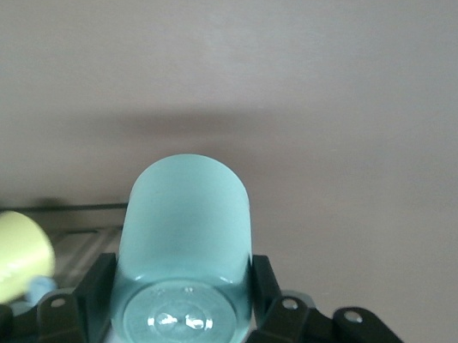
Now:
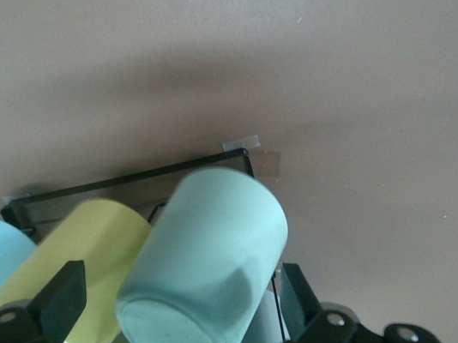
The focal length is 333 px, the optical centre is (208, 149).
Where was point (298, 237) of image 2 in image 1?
hidden
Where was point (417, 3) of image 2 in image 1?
[256, 133]
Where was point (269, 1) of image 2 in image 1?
[164, 112]
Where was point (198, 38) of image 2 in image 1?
[115, 125]
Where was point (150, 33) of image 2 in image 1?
[84, 115]
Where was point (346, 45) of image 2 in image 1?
[210, 149]
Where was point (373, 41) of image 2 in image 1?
[228, 151]
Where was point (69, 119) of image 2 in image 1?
[15, 159]
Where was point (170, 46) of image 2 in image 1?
[95, 126]
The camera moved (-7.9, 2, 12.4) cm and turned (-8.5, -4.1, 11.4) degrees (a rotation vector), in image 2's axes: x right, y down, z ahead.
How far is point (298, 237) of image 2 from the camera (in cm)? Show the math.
Match in image 1: hidden, so can't triangulate
Estimated depth ≈ 30.5 cm
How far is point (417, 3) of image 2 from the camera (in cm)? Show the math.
Match in image 1: (256, 133)
Lens distortion: small
Corrected for the turn = (256, 133) rotated by (8.5, 4.1, -11.4) degrees = (272, 71)
Shift in x = 272 − 417 = -145 px
Pixels from centre = 272 − 208 = 64 px
Depth = (focal length × move right − pixels from centre × move ahead) ÷ shift = (333 × (-7.9) − 64 × 12.4) ÷ (-145) = (-2630.7 − 793.6) ÷ (-145) = -3424.3 ÷ (-145) = 23.6 cm
